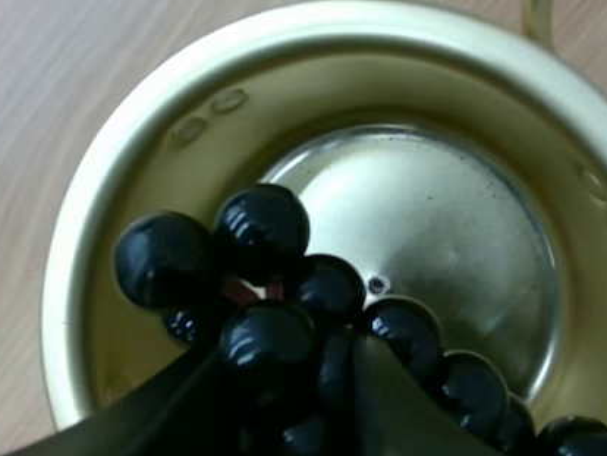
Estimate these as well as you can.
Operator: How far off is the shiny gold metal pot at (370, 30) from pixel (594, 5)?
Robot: 0.100 m.
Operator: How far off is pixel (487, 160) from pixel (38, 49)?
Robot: 0.187 m.
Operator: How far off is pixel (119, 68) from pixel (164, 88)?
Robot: 0.097 m.
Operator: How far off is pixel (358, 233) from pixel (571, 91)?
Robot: 0.099 m.
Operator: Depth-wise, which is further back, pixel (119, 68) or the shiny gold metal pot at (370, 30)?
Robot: Pixel (119, 68).
